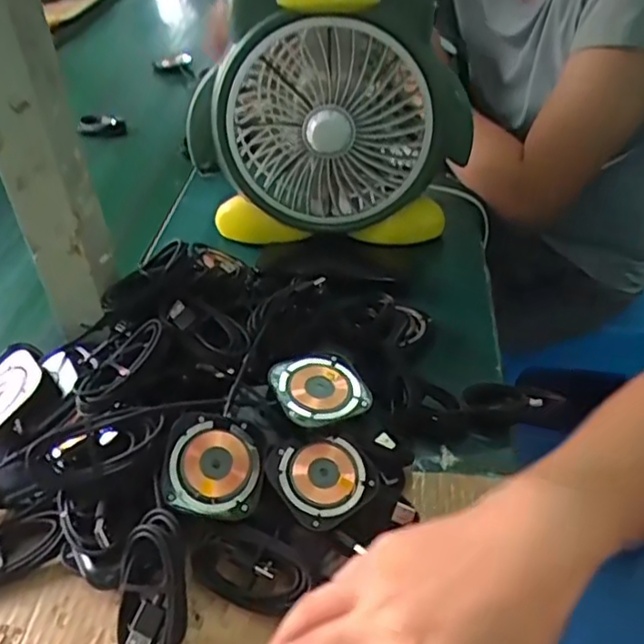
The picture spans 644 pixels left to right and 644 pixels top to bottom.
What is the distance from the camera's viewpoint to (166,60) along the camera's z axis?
3.761ft

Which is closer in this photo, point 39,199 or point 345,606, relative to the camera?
point 345,606

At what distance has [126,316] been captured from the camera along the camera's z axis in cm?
47.6

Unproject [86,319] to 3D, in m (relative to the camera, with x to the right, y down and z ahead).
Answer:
(-0.175, -0.002, 0.487)

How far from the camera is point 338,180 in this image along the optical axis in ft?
2.12

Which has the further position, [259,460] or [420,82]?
[420,82]

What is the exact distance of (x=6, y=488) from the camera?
44.6cm

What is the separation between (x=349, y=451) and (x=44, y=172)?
26.2cm

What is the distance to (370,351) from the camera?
49.3cm

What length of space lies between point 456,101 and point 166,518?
1.592ft

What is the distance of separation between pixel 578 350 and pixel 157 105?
808 millimetres

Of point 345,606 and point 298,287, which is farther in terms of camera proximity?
point 298,287

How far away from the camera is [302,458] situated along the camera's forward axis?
0.42 meters

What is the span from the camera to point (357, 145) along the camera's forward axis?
0.62m

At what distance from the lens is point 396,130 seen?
62.1 centimetres

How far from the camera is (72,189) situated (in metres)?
0.43

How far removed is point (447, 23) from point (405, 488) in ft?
3.02

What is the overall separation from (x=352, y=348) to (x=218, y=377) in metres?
0.10

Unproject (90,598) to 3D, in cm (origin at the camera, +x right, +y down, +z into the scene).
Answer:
(-13.7, 16.3, 38.6)

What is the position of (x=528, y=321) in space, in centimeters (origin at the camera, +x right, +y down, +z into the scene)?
(30.0, -0.1, 95.0)

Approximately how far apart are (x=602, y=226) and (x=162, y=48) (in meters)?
0.81

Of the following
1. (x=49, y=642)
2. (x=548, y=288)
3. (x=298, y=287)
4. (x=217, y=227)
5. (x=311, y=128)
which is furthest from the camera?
(x=548, y=288)

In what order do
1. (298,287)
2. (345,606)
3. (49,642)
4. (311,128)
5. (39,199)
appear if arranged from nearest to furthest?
(345,606) < (49,642) < (39,199) < (298,287) < (311,128)
